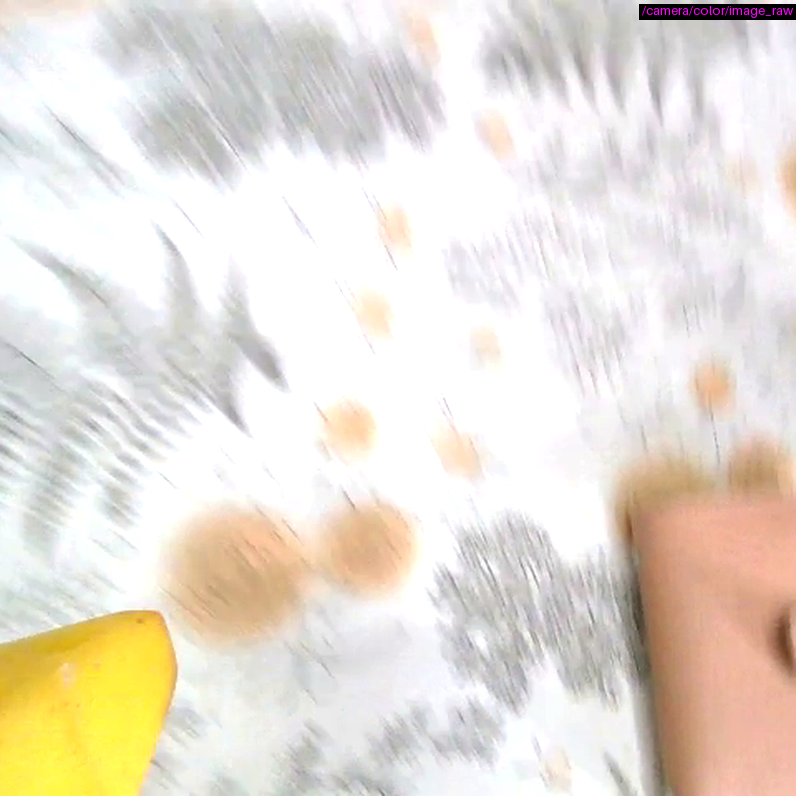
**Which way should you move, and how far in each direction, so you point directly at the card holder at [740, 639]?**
right: 8.0 cm, then down: 8.5 cm

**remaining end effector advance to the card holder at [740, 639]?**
about 8.1 cm

